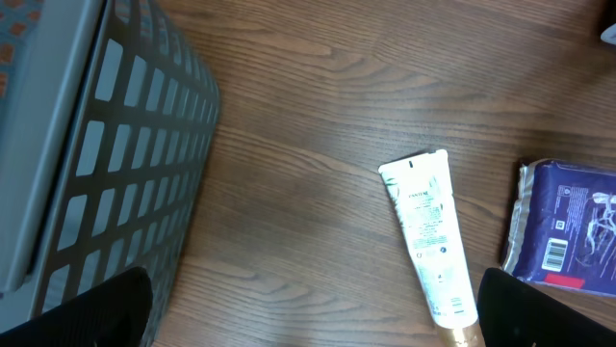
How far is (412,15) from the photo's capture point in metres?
0.357

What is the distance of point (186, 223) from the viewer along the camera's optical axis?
1.150 feet

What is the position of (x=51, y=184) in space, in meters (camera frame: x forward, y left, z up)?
(0.118, 0.099, -0.004)

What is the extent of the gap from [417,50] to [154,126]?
29.7 centimetres

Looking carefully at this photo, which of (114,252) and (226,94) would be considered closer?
(114,252)

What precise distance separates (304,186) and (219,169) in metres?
0.105

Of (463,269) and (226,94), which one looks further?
(226,94)

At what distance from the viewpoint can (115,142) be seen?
16.2 cm

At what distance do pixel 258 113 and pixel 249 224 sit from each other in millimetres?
134

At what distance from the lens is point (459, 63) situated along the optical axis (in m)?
0.358

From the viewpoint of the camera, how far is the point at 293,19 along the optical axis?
0.364 m

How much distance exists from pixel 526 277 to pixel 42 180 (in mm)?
402

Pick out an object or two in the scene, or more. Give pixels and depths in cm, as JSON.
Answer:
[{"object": "grey basket", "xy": [126, 145], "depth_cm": 17.2}]

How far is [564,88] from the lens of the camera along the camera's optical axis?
35.4 cm

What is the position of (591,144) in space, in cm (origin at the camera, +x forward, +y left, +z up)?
(35.6, -32.5, 3.5)

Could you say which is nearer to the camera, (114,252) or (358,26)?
(114,252)

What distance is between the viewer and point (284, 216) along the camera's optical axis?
38.0 cm

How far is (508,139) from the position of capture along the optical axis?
1.183 feet
